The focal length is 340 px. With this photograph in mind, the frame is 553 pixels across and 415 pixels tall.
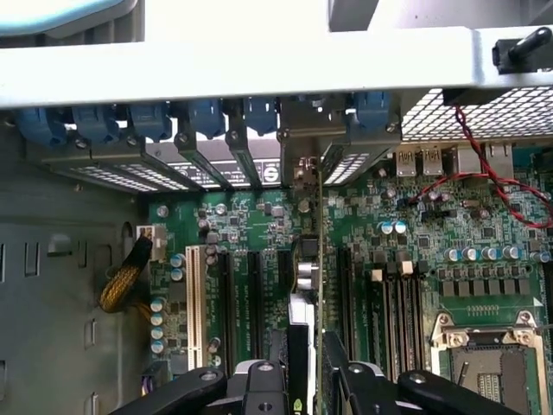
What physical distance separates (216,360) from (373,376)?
0.504 feet

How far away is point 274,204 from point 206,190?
49mm

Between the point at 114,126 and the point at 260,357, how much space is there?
0.175 metres

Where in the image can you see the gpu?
(304,269)

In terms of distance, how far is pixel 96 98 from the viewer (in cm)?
9.2

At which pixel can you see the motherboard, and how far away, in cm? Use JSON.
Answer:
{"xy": [251, 215], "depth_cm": 24.1}

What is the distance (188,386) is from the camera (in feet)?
0.322

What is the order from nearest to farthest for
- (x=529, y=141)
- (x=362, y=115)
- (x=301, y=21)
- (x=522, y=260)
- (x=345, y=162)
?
(x=362, y=115), (x=345, y=162), (x=529, y=141), (x=522, y=260), (x=301, y=21)

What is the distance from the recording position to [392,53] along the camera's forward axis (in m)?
0.091

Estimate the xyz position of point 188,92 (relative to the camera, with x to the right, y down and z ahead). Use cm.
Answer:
(-2.4, -3.2, 9.2)

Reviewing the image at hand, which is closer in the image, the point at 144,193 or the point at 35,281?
the point at 35,281

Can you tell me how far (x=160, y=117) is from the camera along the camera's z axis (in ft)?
0.400

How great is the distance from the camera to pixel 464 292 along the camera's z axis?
0.754 ft

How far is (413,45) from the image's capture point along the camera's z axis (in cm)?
9.1

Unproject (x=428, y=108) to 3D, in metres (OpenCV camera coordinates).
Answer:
(0.071, -0.048, 0.157)

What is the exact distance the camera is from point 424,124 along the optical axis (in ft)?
0.587

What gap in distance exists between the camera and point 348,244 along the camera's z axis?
0.238 m

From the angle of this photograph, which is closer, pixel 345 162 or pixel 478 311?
pixel 345 162

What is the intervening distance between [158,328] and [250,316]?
6.2cm
